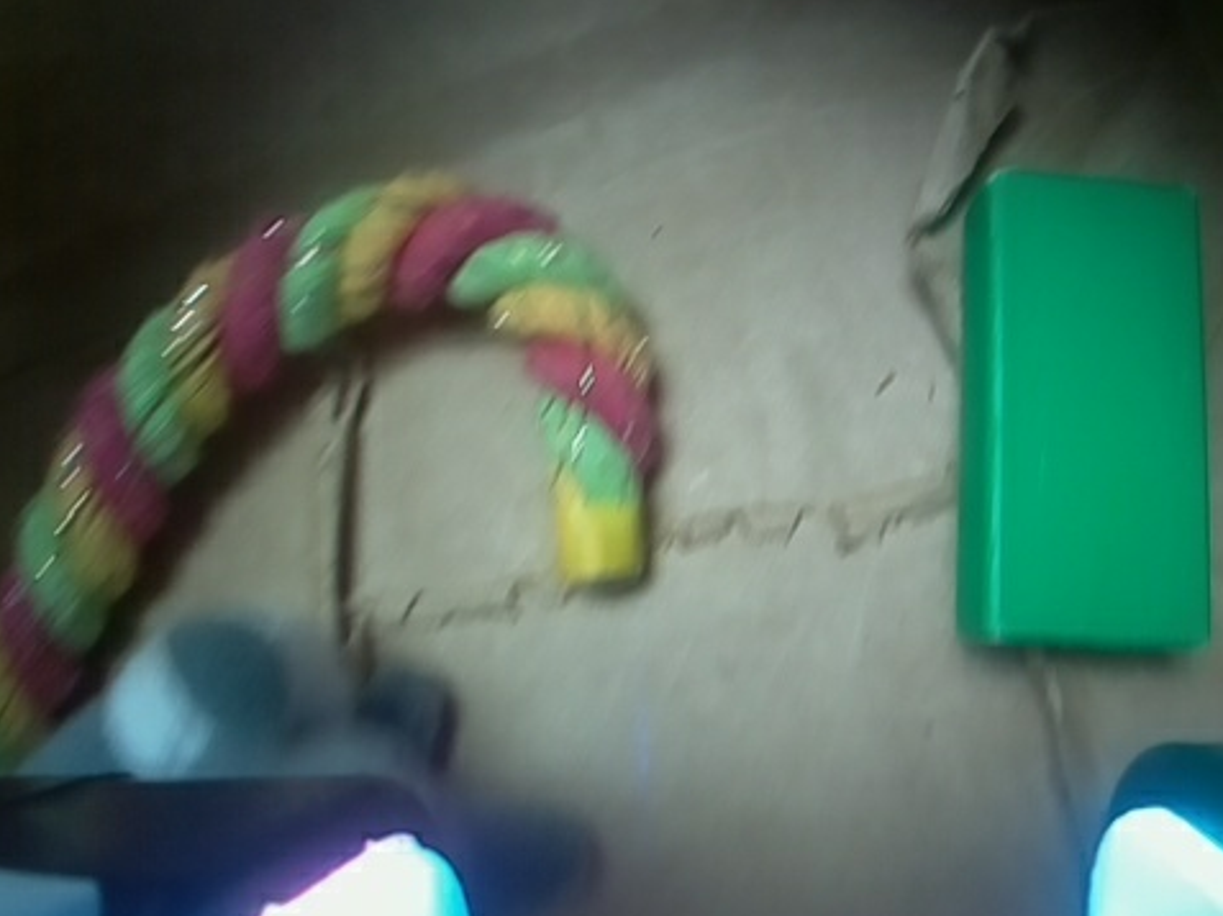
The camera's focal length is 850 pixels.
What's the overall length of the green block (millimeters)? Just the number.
62

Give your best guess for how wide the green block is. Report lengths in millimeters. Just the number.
31

